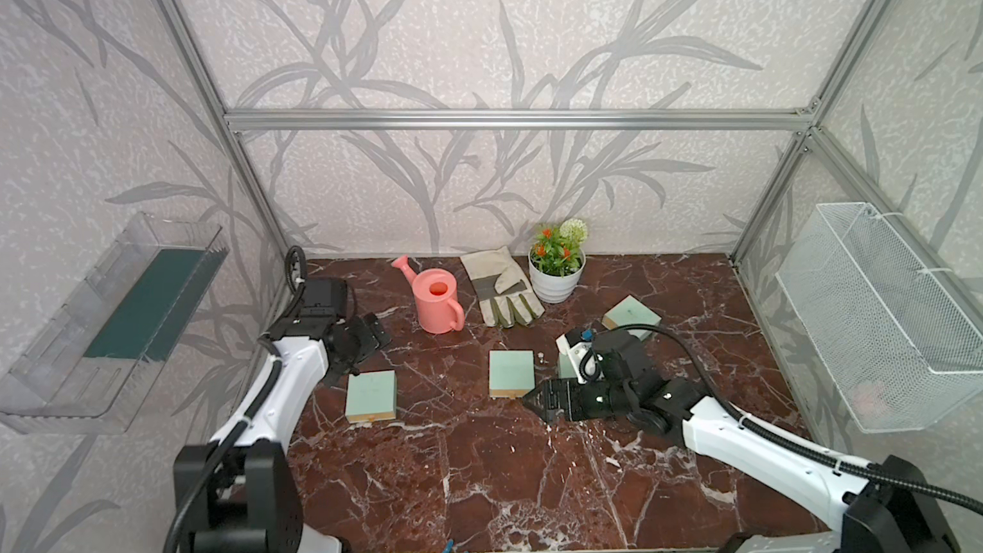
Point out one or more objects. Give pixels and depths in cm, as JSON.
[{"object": "pink watering can", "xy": [439, 311], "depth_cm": 102.6}, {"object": "grey work gloves", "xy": [506, 296], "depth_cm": 113.9}, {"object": "potted plant white pot", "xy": [556, 257], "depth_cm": 102.3}]
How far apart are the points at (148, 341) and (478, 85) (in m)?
0.707
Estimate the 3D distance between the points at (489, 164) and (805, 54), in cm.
64.0
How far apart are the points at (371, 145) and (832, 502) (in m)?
0.978
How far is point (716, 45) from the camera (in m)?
0.875
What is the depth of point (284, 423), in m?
0.500
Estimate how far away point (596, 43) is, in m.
0.873
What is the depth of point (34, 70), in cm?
58.8
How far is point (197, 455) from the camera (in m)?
0.439
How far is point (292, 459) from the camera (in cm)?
89.7
